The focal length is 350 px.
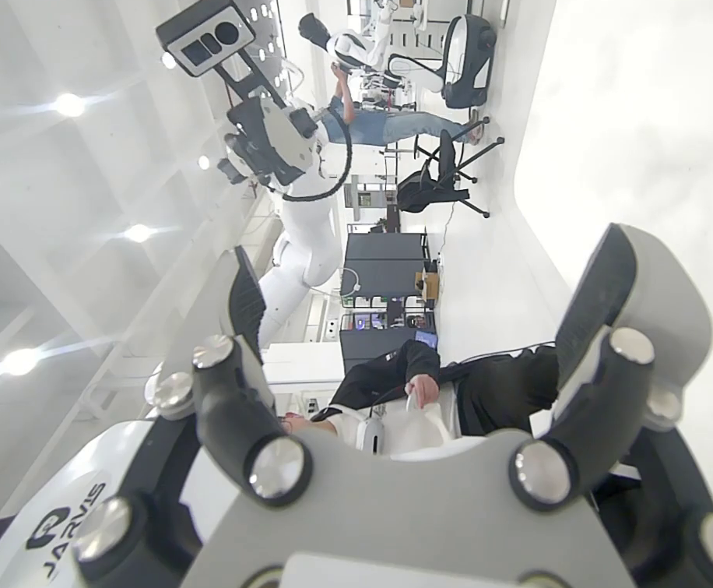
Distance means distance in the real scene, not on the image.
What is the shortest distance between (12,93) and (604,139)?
4.743 m

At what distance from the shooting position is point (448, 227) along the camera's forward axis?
4340 millimetres

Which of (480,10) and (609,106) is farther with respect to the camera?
(480,10)

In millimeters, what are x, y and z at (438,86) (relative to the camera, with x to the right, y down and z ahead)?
(727, -1852, 2723)

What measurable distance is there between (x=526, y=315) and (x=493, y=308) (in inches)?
26.37

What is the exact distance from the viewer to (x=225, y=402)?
8.2cm

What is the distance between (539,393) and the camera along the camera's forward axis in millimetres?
869

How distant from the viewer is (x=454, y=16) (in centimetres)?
247.0

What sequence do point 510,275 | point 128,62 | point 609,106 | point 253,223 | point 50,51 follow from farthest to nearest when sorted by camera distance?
1. point 253,223
2. point 128,62
3. point 50,51
4. point 510,275
5. point 609,106

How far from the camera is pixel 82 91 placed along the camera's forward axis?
149.89 inches

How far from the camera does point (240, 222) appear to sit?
6219 mm

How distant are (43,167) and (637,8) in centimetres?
478.3

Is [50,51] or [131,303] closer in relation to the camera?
[50,51]

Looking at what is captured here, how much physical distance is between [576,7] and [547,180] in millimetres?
207

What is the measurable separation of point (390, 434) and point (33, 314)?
4.142 meters

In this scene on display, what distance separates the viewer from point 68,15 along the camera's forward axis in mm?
3539

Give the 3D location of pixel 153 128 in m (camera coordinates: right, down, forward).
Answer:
(-2.551, -2.165, 4.586)

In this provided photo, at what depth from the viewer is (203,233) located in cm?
557.2

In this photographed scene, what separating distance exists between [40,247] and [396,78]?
3.696 meters

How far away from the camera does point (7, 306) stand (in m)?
3.814

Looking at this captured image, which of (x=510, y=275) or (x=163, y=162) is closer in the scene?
(x=510, y=275)

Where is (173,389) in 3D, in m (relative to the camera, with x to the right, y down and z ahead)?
(-0.039, 0.019, 0.092)

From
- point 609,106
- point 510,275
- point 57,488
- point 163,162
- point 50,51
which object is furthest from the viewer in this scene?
point 163,162
